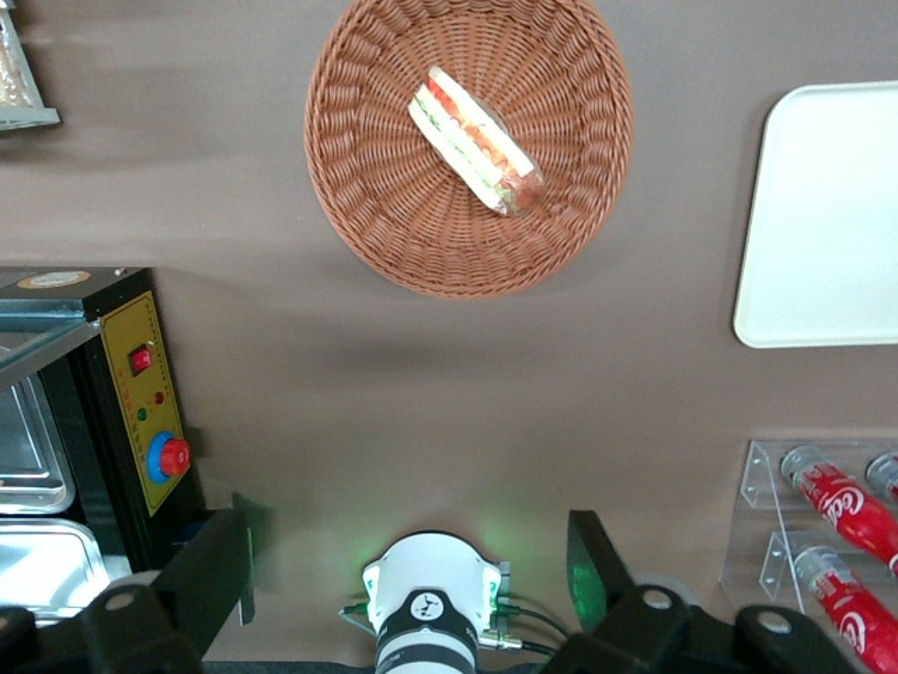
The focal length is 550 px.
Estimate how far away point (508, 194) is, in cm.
43.0
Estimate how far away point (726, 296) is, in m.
0.591
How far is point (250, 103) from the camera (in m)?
0.525
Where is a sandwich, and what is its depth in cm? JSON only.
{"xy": [473, 142], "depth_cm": 44.8}
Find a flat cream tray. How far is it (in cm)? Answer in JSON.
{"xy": [827, 211], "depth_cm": 55.3}
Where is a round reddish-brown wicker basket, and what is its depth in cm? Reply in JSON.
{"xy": [365, 211], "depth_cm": 54.1}
